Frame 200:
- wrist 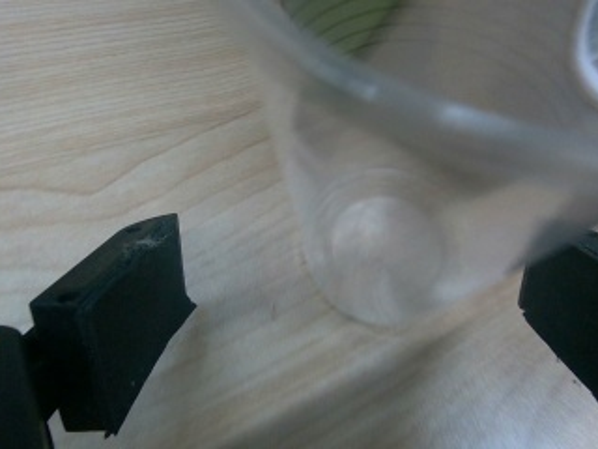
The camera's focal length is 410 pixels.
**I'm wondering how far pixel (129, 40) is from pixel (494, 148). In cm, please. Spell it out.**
fourteen centimetres

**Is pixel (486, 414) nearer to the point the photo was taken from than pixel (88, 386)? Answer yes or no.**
no

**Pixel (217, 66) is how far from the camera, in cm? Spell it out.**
sixteen centimetres

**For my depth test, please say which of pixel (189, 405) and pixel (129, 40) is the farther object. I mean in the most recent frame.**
pixel (129, 40)

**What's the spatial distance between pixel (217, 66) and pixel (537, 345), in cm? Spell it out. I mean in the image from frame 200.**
fifteen centimetres

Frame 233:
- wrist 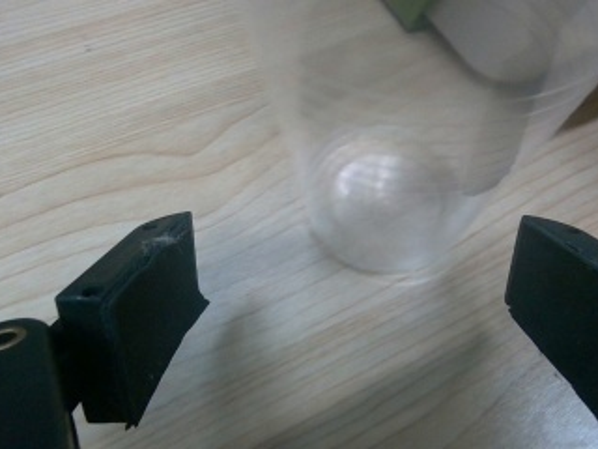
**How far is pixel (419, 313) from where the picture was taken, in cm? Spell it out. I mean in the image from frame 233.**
eleven centimetres

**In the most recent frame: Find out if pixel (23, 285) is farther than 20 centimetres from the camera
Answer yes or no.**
no

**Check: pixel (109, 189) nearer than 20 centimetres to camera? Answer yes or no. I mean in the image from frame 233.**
yes

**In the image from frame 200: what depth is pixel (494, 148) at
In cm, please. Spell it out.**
eleven centimetres

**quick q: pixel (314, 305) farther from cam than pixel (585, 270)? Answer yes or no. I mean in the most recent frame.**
yes

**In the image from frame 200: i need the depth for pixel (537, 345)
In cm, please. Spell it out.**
eleven centimetres

